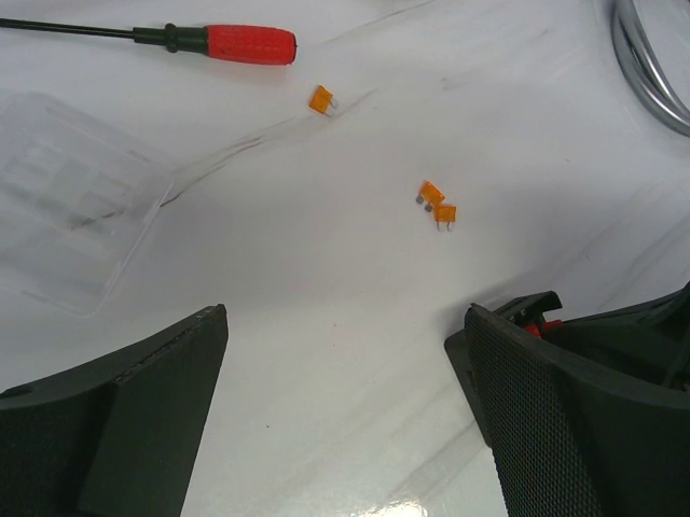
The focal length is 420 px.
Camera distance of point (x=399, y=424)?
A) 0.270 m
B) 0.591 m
A
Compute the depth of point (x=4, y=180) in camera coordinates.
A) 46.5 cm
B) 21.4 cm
B
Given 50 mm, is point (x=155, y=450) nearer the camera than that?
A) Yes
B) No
B
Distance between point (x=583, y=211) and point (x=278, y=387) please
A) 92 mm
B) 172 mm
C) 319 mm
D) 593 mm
C
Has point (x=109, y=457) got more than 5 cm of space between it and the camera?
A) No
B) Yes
B
